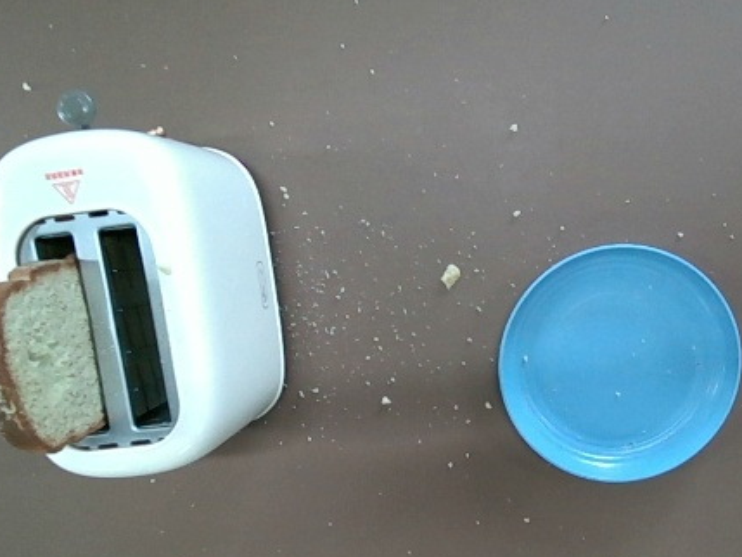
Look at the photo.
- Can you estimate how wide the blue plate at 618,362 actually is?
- I'd estimate 0.198 m.
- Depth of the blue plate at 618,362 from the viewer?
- Somewhere near 0.563 m.
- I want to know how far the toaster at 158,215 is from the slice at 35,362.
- Somewhere around 0.109 m.
